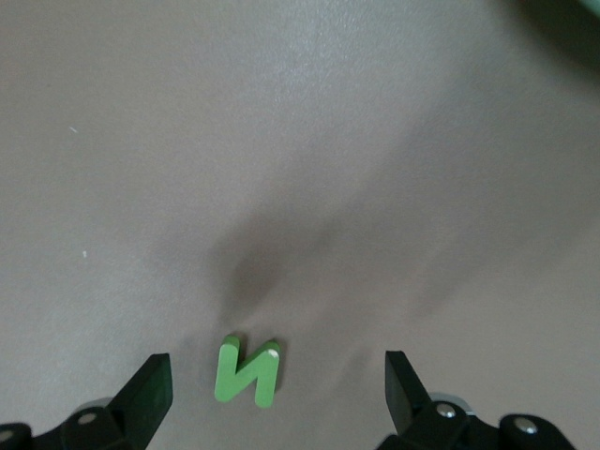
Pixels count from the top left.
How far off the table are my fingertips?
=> Around 21 mm.
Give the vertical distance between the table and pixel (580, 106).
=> Around 0 mm.
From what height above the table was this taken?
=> Around 173 mm.
